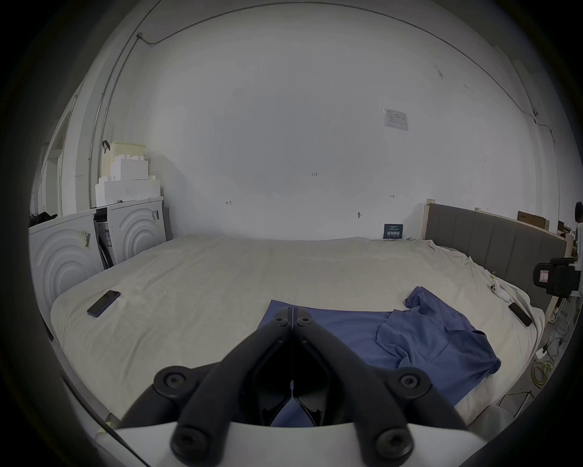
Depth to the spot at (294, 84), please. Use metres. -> ~0.994 metres
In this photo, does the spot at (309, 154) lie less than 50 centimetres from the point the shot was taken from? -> No
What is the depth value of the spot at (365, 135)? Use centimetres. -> ~106.7 centimetres
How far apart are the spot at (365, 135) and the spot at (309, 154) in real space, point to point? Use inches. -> ~17.8 inches
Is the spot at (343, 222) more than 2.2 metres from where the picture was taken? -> No
